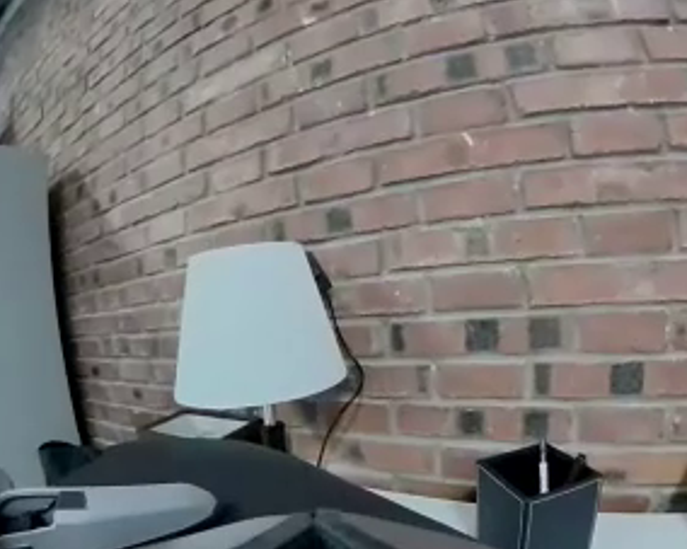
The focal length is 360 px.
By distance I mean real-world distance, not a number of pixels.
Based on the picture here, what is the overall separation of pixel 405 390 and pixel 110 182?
2.644ft

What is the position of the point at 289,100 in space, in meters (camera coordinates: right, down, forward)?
(-0.084, -0.284, 0.573)

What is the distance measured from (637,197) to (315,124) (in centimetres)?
44.5

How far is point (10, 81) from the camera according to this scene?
114.8 centimetres

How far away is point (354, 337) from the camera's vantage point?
526 mm

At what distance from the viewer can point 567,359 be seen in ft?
1.341

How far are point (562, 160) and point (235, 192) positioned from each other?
1.613 ft

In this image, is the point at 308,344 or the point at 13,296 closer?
the point at 308,344

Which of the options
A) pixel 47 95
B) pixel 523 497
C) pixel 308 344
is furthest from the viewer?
pixel 47 95

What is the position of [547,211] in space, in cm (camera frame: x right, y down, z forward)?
(24.9, -8.2, 42.5)

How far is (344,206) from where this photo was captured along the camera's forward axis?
534mm

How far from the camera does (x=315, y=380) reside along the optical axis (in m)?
0.378

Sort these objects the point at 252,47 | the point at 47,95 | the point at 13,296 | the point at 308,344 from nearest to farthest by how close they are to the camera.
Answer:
the point at 308,344 < the point at 252,47 < the point at 13,296 < the point at 47,95

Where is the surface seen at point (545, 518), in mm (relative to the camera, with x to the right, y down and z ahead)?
(181, 204, 253)

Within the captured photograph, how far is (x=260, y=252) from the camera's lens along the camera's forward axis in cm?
39.3

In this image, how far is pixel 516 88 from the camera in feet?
1.434

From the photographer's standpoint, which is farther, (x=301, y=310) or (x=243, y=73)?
(x=243, y=73)

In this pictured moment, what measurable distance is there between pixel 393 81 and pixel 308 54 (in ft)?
0.518

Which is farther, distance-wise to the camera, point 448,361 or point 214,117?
point 214,117

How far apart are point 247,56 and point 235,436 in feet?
2.158

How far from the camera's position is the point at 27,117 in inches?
40.68

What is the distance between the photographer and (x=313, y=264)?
504 mm

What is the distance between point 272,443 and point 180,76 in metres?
0.720
